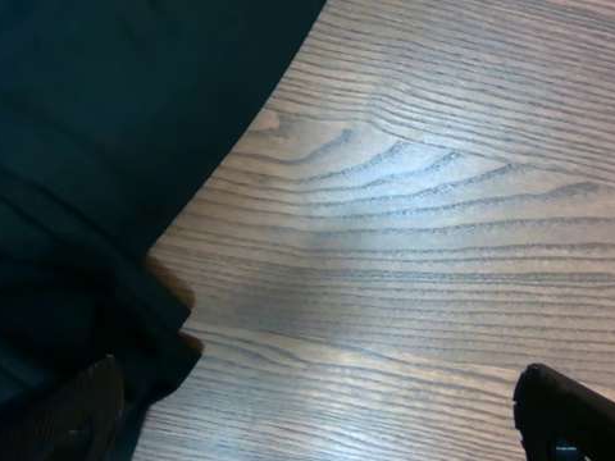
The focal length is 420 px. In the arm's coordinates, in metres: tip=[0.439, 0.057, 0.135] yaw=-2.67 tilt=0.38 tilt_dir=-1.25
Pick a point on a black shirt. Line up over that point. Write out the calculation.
Black shirt: at (39, 192)
Where the gripper would land: (304, 271)
Gap right in the picture ≈ -0.132 m
Gap up in the picture ≈ 0.043 m
Picture right, in the arm's axes = (cos(yaw), sin(yaw)) = (cos(-2.67), sin(-2.67)) = (-0.891, -0.454)
Picture up, in the arm's axes = (-sin(yaw), cos(yaw)) = (0.454, -0.891)
Move = gap right × picture right + gap up × picture up = -0.132 × (-0.891, -0.454) + 0.043 × (0.454, -0.891) = (0.137, 0.022) m
New position = tip + move = (0.439, 0.057) + (0.137, 0.022) = (0.576, 0.079) m
Distance to move = √(0.137² + 0.022²) = 0.139 m
Already lined up (within 0.02 m)? 0.139 ≥ 0.02, so no
